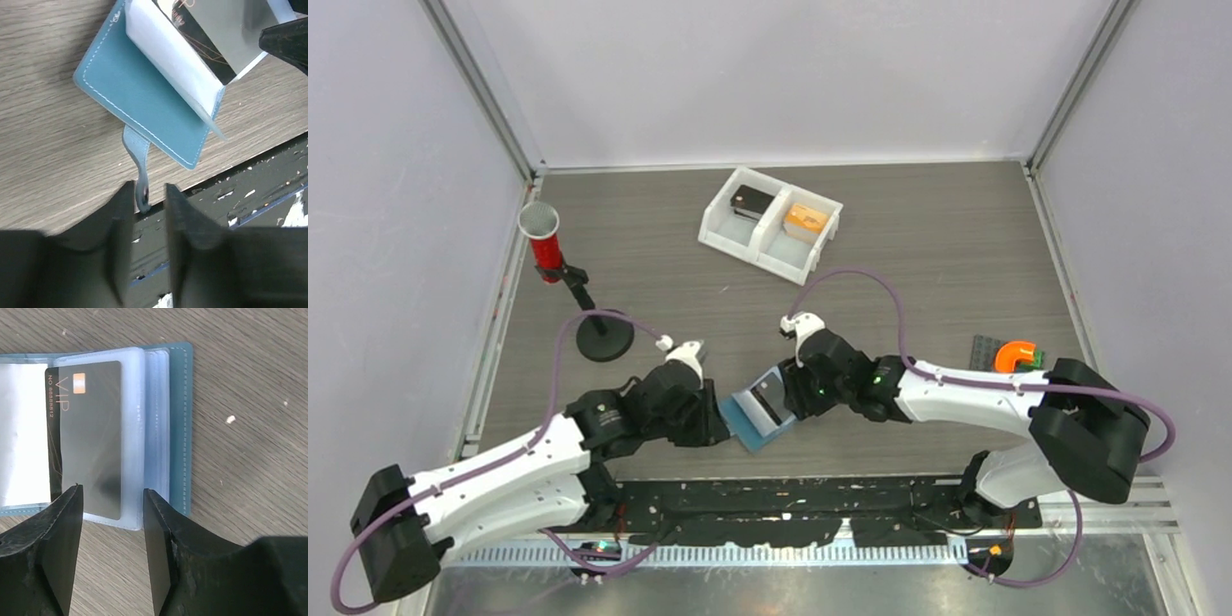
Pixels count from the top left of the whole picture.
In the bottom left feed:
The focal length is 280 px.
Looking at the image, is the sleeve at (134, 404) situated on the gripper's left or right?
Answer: right
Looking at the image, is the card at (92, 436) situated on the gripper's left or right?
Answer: left
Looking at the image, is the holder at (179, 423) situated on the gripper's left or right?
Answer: right
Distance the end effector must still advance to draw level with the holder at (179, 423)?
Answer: 1.5 in
